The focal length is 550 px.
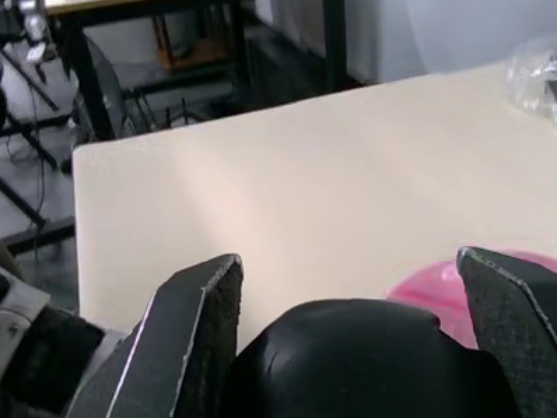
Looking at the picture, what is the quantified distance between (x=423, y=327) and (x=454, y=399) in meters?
0.014

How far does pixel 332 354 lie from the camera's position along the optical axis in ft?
0.243

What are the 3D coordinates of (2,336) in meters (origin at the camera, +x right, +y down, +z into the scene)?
(-0.154, 0.071, 0.302)

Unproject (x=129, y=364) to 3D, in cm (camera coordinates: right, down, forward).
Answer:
(-1.8, 1.8, 6.4)

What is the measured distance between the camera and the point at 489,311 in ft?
0.273

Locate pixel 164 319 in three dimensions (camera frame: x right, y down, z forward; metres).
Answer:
(-0.015, 0.014, 0.069)

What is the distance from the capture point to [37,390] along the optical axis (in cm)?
30.8

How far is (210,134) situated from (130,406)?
0.772 m

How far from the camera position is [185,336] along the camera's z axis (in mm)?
66

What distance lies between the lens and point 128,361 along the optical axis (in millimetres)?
64

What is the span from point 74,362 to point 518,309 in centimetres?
29.8

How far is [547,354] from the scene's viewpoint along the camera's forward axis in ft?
0.207

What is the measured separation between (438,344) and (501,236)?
20.47 inches

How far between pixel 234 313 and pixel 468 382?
0.037m

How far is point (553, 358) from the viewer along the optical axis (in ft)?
0.204

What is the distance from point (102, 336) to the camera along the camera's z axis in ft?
1.098

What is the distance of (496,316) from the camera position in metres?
0.080
